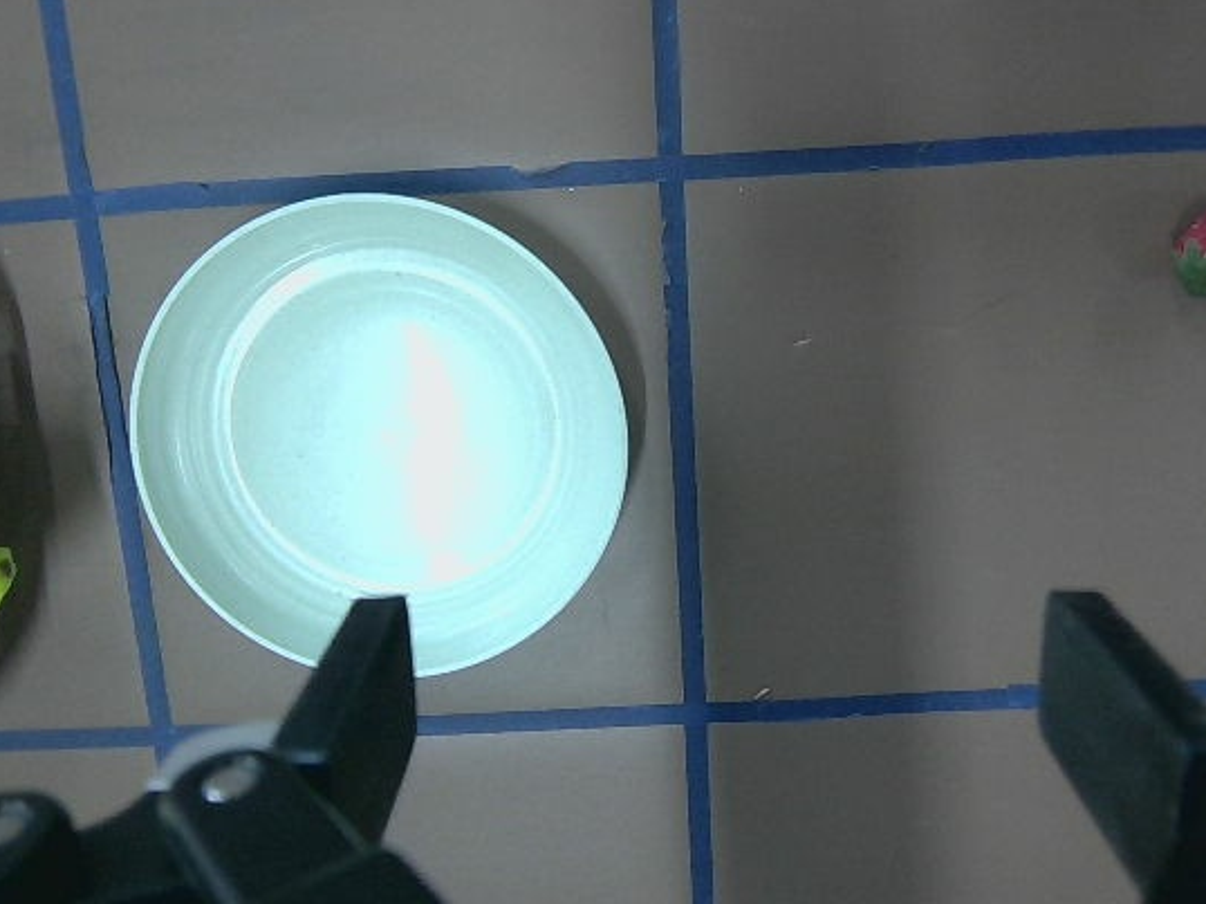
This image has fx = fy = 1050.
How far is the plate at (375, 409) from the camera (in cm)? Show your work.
Real size ≈ 19.8 cm
Edge pixels: (130, 408), (626, 456)
Size in the image = √((626 − 130)² + (456 − 408)²) = 498 px
Distance from the camera = focal length × real size ÷ size in the image = 1050 × 19.8 ÷ 498 = 41.7 cm
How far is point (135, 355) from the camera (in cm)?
43.6
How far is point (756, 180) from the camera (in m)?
0.42
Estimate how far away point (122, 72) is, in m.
0.41
